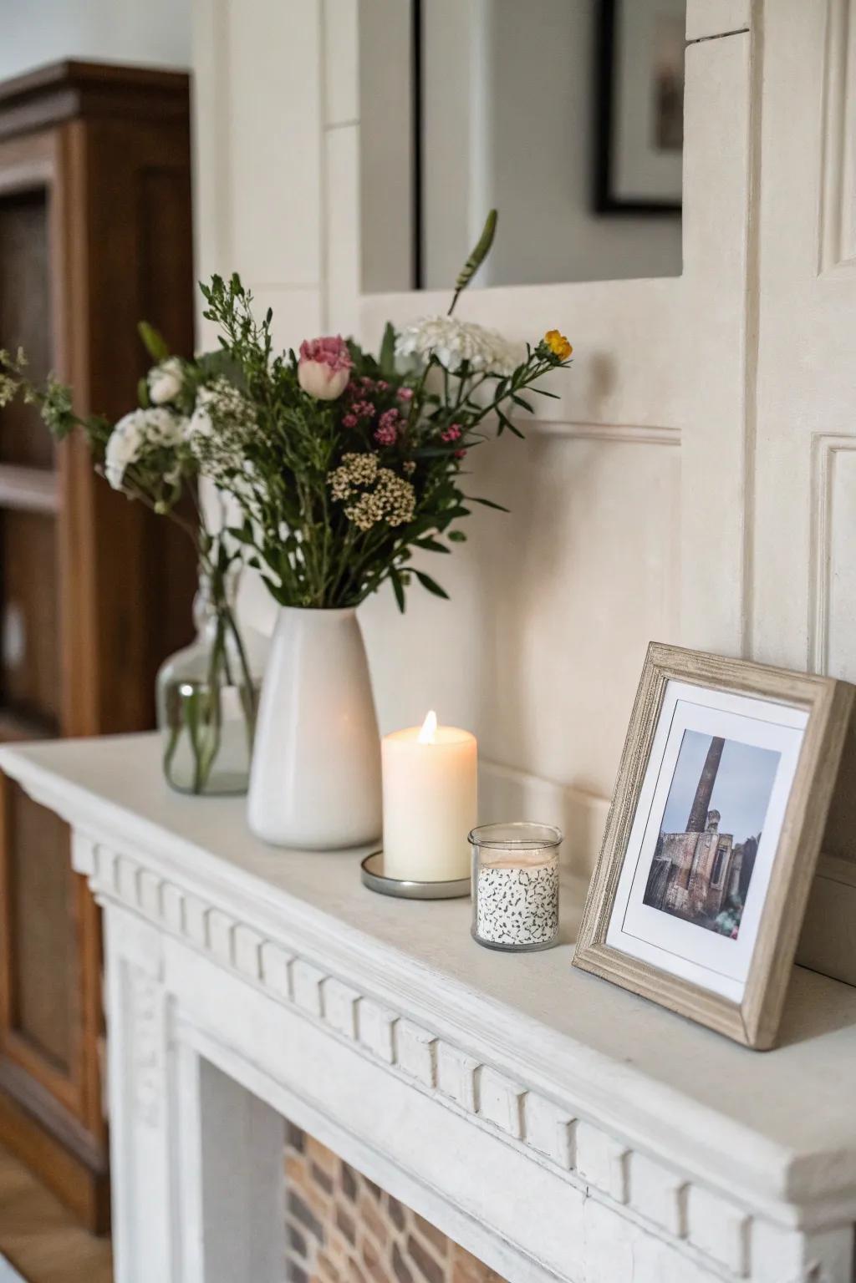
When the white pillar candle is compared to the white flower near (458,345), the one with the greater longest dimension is the white pillar candle.
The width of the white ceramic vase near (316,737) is 0.10 metres.
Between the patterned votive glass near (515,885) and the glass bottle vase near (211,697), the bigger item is the glass bottle vase.
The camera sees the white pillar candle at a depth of 1.73 metres.
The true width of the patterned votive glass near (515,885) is 0.06 metres.
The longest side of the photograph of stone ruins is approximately 0.12 metres.
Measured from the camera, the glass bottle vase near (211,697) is 2.05 metres away.
